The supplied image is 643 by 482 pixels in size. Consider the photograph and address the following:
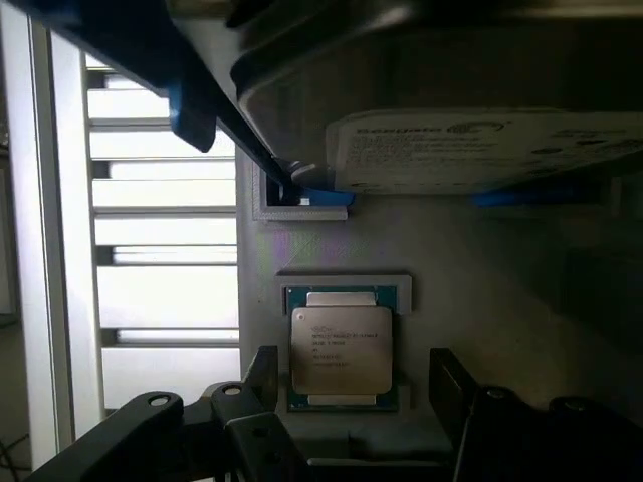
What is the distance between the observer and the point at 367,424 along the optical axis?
181mm

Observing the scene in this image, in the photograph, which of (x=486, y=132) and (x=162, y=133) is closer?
(x=486, y=132)

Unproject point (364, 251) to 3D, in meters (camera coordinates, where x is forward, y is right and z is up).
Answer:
(0.175, 0.019, -0.003)

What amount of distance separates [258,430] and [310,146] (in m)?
0.06

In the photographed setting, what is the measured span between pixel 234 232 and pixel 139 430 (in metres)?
0.11

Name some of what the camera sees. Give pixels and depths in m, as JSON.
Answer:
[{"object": "cpu", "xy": [341, 348], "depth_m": 0.165}]

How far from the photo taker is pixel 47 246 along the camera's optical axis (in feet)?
0.61

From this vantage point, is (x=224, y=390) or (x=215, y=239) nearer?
(x=224, y=390)

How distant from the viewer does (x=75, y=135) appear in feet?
0.59

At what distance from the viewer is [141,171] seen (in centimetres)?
18.3

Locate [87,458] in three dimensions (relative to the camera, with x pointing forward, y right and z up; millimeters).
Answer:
(72, -43, -39)

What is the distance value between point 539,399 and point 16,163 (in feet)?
0.86

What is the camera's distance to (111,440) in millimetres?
78

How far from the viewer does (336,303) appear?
0.545 ft

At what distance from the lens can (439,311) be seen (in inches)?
6.94

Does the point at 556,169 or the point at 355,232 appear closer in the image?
the point at 556,169

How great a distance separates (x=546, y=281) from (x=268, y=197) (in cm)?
12.8

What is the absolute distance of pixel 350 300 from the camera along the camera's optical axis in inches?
6.55
